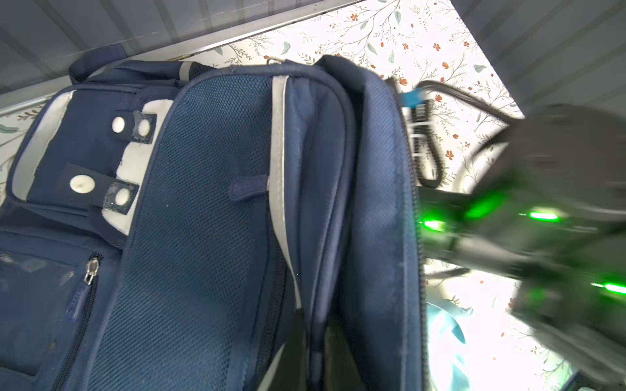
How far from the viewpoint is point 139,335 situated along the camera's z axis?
0.376 ft

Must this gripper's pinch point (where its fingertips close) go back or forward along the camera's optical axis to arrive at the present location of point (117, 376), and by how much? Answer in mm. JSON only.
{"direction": "forward", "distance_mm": 20}

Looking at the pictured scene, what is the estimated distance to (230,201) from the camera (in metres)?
0.13

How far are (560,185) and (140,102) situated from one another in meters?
0.32

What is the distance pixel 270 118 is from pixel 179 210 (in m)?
0.08

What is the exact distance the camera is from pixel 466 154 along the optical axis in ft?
1.31

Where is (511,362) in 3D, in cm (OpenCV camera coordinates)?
(30.6, 24.1, 33.8)

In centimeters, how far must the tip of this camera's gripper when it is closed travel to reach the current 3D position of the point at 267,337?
2.4

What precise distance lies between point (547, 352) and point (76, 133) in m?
0.70

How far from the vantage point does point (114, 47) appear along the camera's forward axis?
308 mm

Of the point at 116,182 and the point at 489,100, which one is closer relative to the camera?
the point at 116,182

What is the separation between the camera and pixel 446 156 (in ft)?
1.28

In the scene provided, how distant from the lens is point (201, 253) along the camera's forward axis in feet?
0.41

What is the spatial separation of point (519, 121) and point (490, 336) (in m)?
0.36

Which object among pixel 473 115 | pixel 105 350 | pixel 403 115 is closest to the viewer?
pixel 403 115

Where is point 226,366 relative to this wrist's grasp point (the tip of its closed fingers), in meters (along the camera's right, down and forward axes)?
(-0.041, 0.025, 0.010)

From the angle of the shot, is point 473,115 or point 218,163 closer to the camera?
point 218,163

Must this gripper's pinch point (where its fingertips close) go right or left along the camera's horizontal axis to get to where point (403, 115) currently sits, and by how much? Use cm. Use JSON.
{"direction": "right", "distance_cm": 3.5}

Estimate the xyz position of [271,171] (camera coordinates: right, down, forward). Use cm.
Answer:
(-2.0, -1.1, 10.5)

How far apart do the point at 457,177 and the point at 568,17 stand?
1.089 feet

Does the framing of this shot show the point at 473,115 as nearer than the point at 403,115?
No

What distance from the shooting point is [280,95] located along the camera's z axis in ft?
0.37

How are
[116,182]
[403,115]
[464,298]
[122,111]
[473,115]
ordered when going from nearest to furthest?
1. [403,115]
2. [116,182]
3. [122,111]
4. [464,298]
5. [473,115]

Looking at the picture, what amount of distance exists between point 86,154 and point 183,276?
197 mm

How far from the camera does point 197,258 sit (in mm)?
125

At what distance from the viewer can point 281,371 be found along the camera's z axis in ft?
0.20

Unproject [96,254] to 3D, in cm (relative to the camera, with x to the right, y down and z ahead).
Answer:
(-18.1, 4.6, 18.3)
